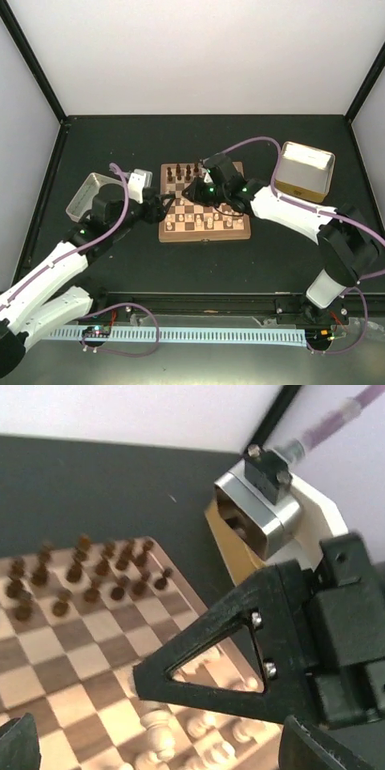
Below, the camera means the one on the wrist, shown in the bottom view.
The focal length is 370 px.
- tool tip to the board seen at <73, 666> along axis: 0.18 m.
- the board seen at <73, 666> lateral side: Left.
